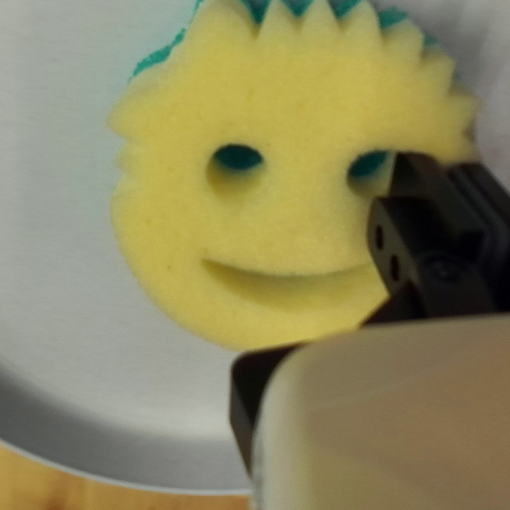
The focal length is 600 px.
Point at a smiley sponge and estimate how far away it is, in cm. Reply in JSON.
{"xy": [270, 111], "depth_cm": 14.1}
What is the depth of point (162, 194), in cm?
15.1
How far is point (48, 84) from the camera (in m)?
0.18
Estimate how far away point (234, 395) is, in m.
0.10
